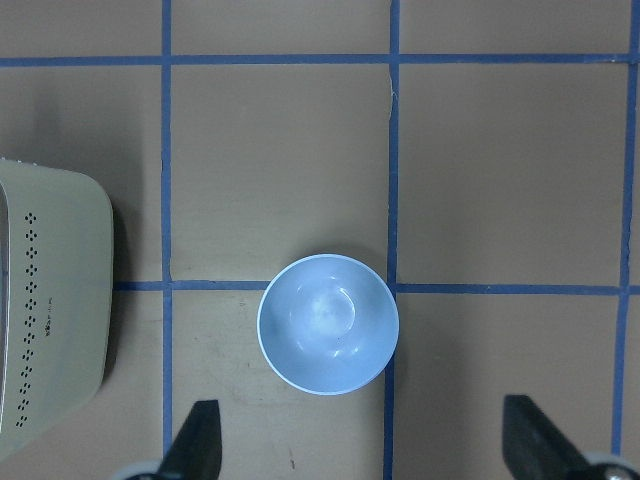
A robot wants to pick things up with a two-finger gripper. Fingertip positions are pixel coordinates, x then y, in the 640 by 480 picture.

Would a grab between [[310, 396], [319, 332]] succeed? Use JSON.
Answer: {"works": true}

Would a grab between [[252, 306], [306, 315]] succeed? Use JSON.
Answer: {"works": true}

